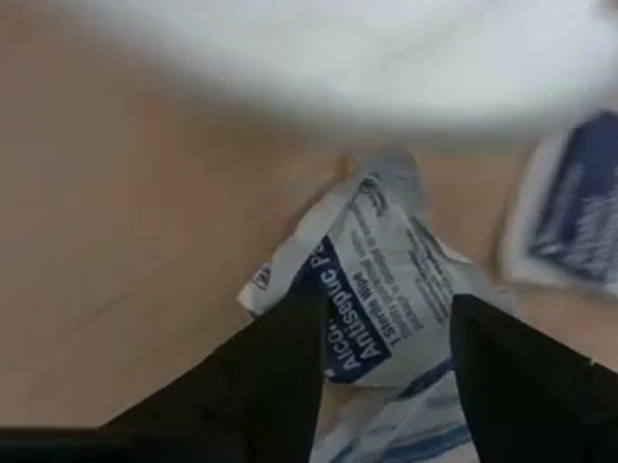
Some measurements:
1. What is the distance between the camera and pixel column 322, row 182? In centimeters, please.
The camera is 10.5 centimeters from pixel column 322, row 182.
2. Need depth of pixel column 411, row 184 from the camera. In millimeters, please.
107 millimeters.
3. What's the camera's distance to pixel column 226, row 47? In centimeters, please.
9.8 centimeters.
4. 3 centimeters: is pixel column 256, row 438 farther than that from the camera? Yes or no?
yes
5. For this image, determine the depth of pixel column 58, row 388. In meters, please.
About 0.101 meters from the camera.
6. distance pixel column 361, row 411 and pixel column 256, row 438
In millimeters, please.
41 millimeters or so.
